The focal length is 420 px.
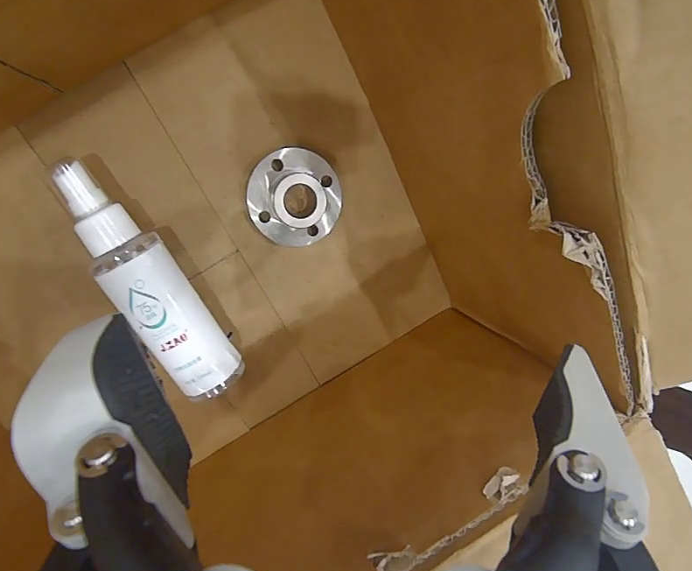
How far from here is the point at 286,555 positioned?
0.194 metres

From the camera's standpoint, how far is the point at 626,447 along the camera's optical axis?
0.288 ft

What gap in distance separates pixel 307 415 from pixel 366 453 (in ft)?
0.212

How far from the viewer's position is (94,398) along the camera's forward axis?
9.0 cm

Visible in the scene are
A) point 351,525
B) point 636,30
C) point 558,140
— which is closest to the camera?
point 636,30

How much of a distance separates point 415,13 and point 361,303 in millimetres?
176

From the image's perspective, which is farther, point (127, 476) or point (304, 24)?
point (304, 24)

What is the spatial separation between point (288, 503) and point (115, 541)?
0.566 ft

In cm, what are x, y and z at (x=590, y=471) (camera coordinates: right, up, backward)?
(4.8, -3.6, -7.6)

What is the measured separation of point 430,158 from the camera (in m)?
0.228

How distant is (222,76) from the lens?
25.2cm

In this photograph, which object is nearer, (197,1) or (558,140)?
(558,140)

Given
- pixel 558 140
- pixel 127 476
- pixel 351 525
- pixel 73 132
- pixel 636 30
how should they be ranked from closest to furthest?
pixel 127 476
pixel 636 30
pixel 558 140
pixel 351 525
pixel 73 132

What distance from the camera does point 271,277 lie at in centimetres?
28.3

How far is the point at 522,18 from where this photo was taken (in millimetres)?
127

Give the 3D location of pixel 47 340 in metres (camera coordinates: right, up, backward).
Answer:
(-0.186, -0.033, -0.255)

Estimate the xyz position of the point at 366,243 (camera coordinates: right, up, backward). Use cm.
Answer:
(1.5, 2.9, -29.2)

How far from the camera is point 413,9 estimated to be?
0.174 m

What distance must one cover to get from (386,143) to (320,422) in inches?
7.24

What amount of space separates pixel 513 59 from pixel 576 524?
0.136 metres

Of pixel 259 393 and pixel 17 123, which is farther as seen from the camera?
pixel 259 393

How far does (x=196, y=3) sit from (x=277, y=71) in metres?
0.055

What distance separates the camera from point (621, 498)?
7.8 cm
